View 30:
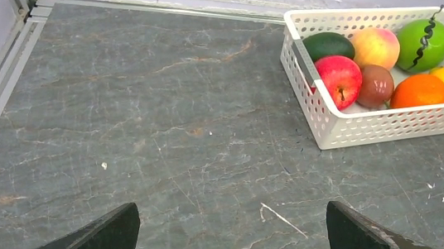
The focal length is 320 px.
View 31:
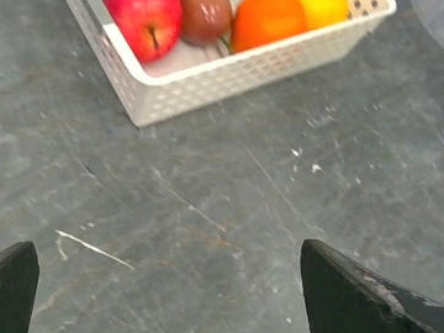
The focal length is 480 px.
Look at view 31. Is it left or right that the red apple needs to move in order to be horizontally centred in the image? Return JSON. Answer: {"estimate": "right"}
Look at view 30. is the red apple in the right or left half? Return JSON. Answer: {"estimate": "right"}
